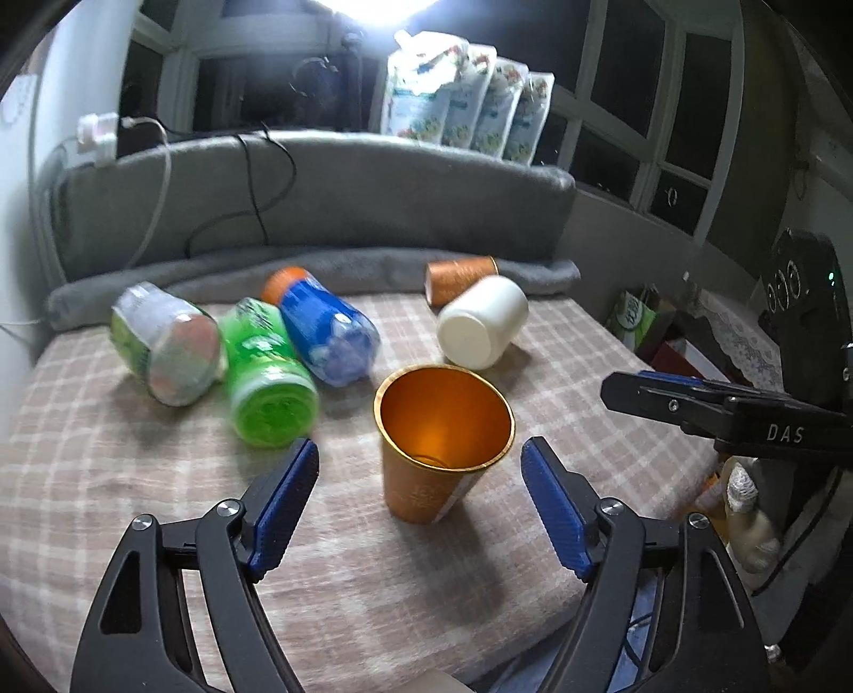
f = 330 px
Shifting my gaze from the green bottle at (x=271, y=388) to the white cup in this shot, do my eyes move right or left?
right
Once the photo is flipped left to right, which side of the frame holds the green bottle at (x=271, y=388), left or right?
right
